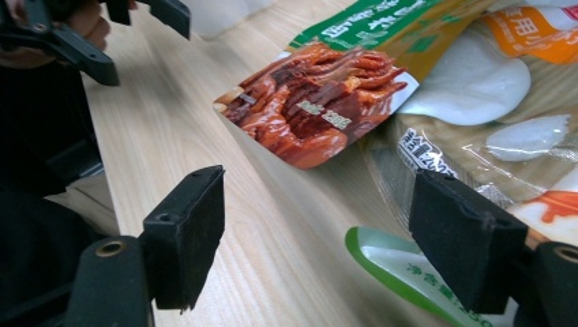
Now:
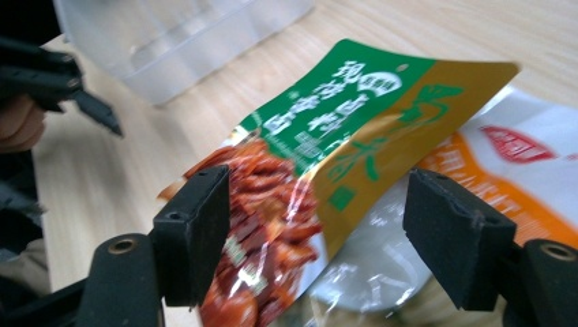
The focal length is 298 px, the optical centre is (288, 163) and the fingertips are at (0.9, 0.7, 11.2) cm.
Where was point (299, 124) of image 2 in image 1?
[357, 27]
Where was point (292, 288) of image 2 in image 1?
[383, 111]
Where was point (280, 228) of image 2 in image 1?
[357, 81]
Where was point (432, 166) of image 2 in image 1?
[507, 31]
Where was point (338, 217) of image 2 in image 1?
[420, 56]
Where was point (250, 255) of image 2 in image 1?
[327, 106]
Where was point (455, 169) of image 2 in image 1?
[529, 33]
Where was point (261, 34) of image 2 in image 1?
out of view
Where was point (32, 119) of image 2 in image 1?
[100, 28]
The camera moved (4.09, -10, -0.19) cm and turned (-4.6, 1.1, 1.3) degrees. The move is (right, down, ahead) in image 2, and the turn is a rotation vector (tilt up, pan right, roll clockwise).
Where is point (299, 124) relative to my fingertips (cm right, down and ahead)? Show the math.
In image 1: (357, 27)
Lens distortion: small
With the camera's turn undone = (357, 27) rotated by (4.6, -1.1, -1.3) degrees = (350, -4)
Disparity in y = -4 - 124 = -128 px
Pixels from centre = -4 - 163 = -167 px
Depth = (focal length * move down - pixels from centre * move ahead) / disparity = (298 * (-10) - (-167) * (-0.19)) / (-128) = (-2980 - 31.73) / (-128) = -3011.73 / (-128) = 23.5 cm
Right of the camera = (x - centre x) * depth / focal length = (299 - 288) * 23.5 / 298 = 0.9 cm
Down from the camera = (y - centre y) * depth / focal length = (124 - 163) * 23.5 / 298 = -3.1 cm
From the fingertips = (right, down, depth) - fingertips = (0.9, -3.1, 23.5) - (0.9, 0.7, 11.2) = (0.0, -3.8, 12.3) cm
Would the fingertips close on that exact spot? no
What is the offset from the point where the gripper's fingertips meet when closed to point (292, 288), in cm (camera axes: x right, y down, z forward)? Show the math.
In image 1: (383, 111)
Lens distortion: small
With the camera's turn undone = (383, 111) rotated by (4.6, -1.1, -1.3) degrees = (377, 84)
Disparity in y = 84 - 288 = -204 px
Pixels from centre = 84 - 163 = -79 px
Depth = (focal length * move down - pixels from centre * move ahead) / disparity = (298 * (-10) - (-79) * (-0.19)) / (-204) = (-2980 - 15.01) / (-204) = -2995.01 / (-204) = 14.7 cm
Right of the camera = (x - centre x) * depth / focal length = (292 - 288) * 14.7 / 298 = 0.2 cm
Down from the camera = (y - centre y) * depth / focal length = (288 - 163) * 14.7 / 298 = 6.2 cm
From the fingertips = (right, down, depth) - fingertips = (0.2, 6.2, 14.7) - (0.9, 0.7, 11.2) = (-0.7, 5.5, 3.5) cm
Would the fingertips close on that exact spot? no
